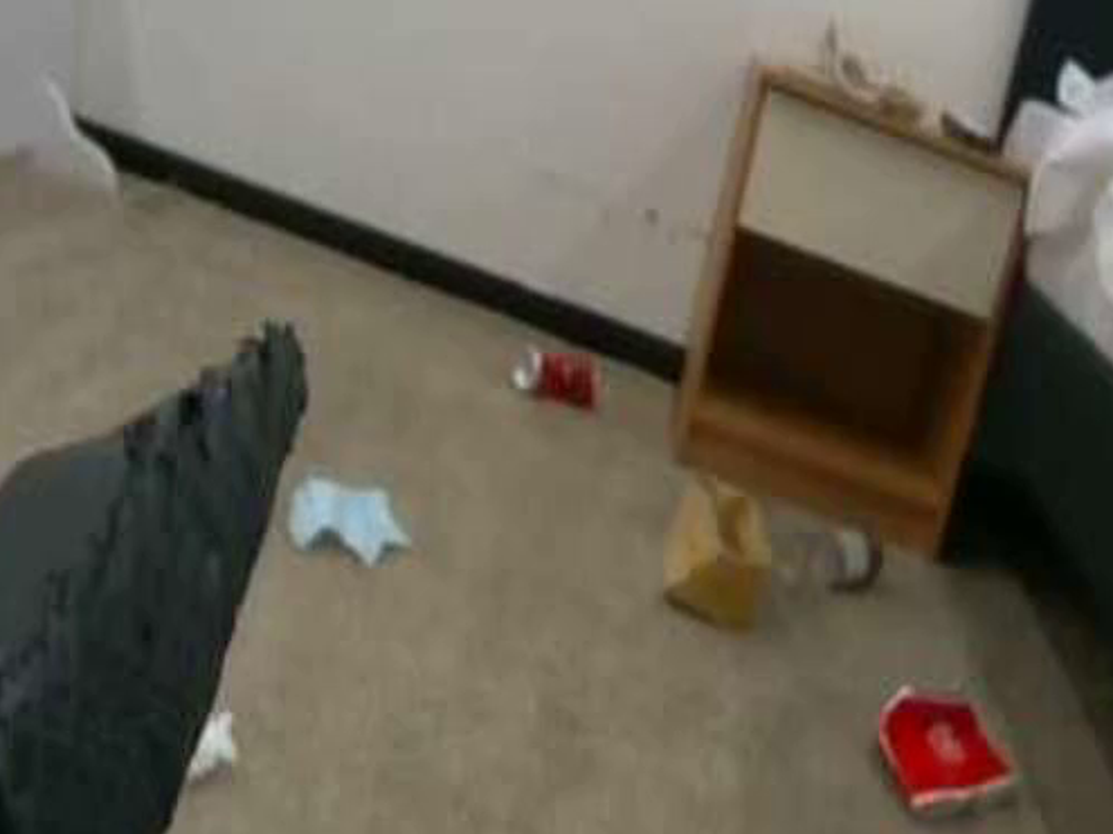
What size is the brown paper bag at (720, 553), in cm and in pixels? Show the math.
Physical size: about 15.5 cm
Edges: (702, 615), (739, 490)
Size in pixels = sqrt((739 - 702)^2 + (615 - 490)^2) = 130 px
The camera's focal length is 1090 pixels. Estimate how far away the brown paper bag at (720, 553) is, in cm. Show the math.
Depth = focal length * physical size / size in pixels = 1090 * 15.5 / 130 = 130.0 cm
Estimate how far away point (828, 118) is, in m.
1.470
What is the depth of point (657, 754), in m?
0.987
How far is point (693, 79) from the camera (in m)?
1.763
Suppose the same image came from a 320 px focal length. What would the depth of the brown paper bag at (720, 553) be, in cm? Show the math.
Depth = focal length * physical size / size in pixels = 320 * 15.5 / 130 = 38.2 cm
